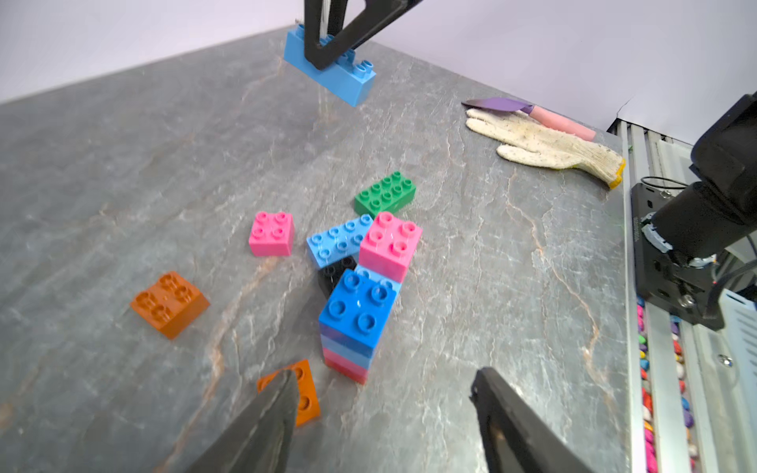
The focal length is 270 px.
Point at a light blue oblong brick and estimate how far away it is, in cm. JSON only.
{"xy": [332, 69], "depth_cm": 18.0}
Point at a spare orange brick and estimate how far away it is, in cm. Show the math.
Pixel: (168, 302)
Endpoints: (152, 285), (189, 324)
Apparent size = sqrt((189 - 152)^2 + (324 - 285)^2) = 54 px
Physical size ≈ 3.7 cm
Depth = focal length * physical size / apparent size = 270 * 3.7 / 54 = 18.5 cm
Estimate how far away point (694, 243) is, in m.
0.271
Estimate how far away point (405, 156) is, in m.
0.356
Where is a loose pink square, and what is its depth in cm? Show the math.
Pixel: (271, 233)
Endpoints: (250, 234), (294, 234)
Apparent size = 294 - 250 = 44 px
Physical size ≈ 3.6 cm
Depth = focal length * physical size / apparent size = 270 * 3.6 / 44 = 22.1 cm
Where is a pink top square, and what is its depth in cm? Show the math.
Pixel: (390, 245)
Endpoints: (377, 273), (399, 219)
Apparent size = sqrt((399 - 377)^2 + (273 - 219)^2) = 58 px
Physical size ≈ 3.6 cm
Depth = focal length * physical size / apparent size = 270 * 3.6 / 58 = 16.8 cm
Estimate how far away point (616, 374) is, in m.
0.214
